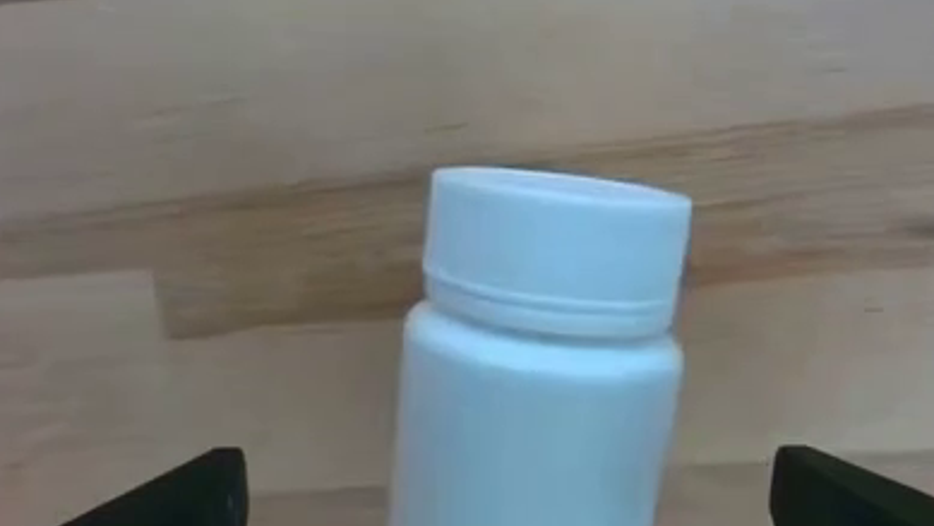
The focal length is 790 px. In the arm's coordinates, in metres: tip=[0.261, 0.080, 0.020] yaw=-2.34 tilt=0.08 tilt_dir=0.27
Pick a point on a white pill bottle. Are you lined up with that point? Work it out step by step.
White pill bottle: at (539, 493)
Going straight down, the gripper lands at: (532, 488)
Error right in the picture ≈ 0.001 m
Error up in the picture ≈ 0.004 m
Picture right, in the arm's axes = (cos(yaw), sin(yaw)) = (cos(-2.34), sin(-2.34)) = (-0.696, -0.718)
Picture up, in the arm's axes = (-sin(yaw), cos(yaw)) = (0.718, -0.696)
Move = error right * picture right + error up * picture up = 0.001 * (-0.696, -0.718) + 0.004 * (0.718, -0.696) = (0.002, -0.004) m
New position = tip + move = (0.261, 0.080) + (0.002, -0.004) = (0.263, 0.076) m
Length of the move = sqrt(0.002^2 + (-0.004)^2) = 0.004 m
Lined up (within 0.02 m)? 0.004 < 0.02, so yes
